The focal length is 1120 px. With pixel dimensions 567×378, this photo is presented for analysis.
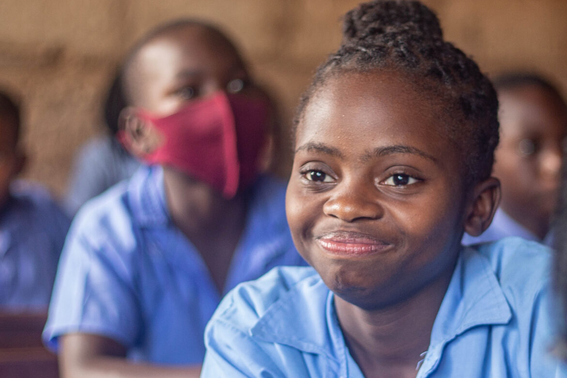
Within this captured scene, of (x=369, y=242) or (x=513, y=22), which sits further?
(x=513, y=22)

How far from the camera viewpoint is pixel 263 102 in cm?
272

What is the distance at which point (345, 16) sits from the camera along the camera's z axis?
168cm

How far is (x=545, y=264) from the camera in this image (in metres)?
1.46

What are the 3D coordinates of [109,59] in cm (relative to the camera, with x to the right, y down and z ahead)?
(-71, -53, 469)

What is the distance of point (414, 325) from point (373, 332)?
6 centimetres

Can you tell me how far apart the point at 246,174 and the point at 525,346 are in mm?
1311

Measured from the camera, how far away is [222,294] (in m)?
2.59

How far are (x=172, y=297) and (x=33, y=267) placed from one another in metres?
1.20

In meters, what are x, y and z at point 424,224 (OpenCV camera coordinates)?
(0.18, 0.04, 1.42)

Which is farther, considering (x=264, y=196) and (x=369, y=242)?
(x=264, y=196)

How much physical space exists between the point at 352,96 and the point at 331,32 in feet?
11.3

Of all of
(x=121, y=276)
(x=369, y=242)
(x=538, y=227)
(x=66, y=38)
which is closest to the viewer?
(x=369, y=242)

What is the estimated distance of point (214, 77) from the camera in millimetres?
2742

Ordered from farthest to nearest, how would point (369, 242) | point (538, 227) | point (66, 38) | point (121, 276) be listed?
point (66, 38) > point (538, 227) > point (121, 276) > point (369, 242)

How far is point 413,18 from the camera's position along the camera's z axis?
165cm

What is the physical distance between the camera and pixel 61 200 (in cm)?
462

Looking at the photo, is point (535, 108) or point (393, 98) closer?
point (393, 98)

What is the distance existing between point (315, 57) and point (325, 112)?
11.2 ft

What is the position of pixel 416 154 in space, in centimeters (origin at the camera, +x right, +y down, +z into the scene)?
(17, -4, 143)

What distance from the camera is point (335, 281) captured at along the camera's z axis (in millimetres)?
1425

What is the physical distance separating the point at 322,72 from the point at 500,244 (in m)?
0.35

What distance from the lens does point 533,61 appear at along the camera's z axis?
5.00 meters
